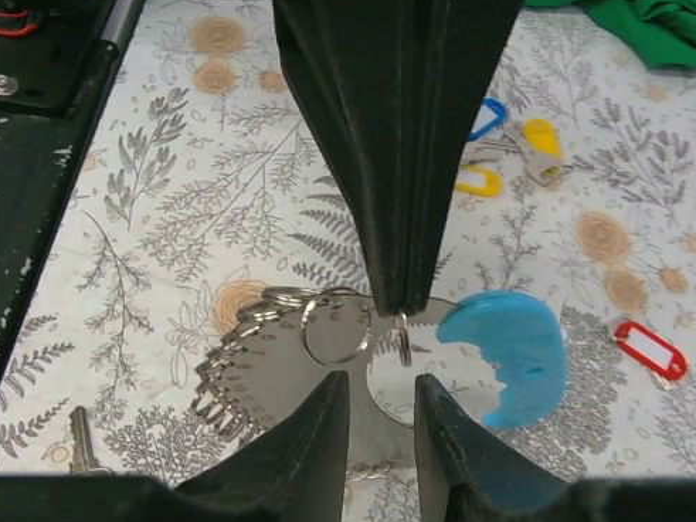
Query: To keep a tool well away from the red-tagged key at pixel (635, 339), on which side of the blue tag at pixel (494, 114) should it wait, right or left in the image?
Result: Left.
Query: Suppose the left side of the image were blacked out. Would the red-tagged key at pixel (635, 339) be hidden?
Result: No.
